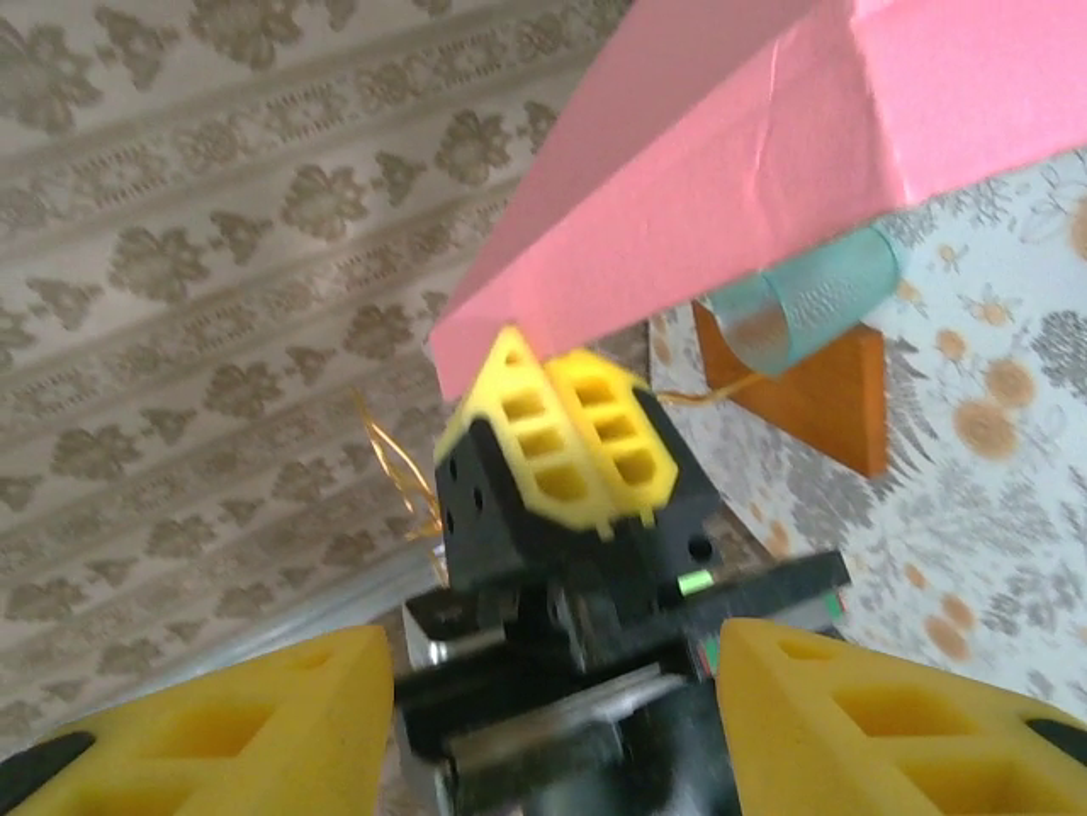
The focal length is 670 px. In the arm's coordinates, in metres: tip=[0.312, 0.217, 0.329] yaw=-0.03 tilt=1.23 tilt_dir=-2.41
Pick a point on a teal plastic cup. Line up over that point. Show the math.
Teal plastic cup: at (807, 298)
Going straight down, the gripper lands: right of the image
Error right in the image: about -0.120 m
Error up in the image: about -0.218 m
Image right, in the arm's axes = (cos(yaw), sin(yaw)) = (cos(-0.03), sin(-0.03)) = (1.000, -0.030)
Image up, in the arm's axes = (-sin(yaw), cos(yaw)) = (0.030, 1.000)
Move = error right * image right + error up * image up = -0.120 * (1.000, -0.030) + (-0.218) * (0.030, 1.000) = (-0.127, -0.214) m
Target = tip + move = (0.312, 0.217) + (-0.127, -0.214) = (0.185, 0.003) m
Distance to move = sqrt((-0.127)^2 + (-0.214)^2) = 0.249 m
Lined up to begin with (within 0.02 m)? 0.249 >= 0.02, so no
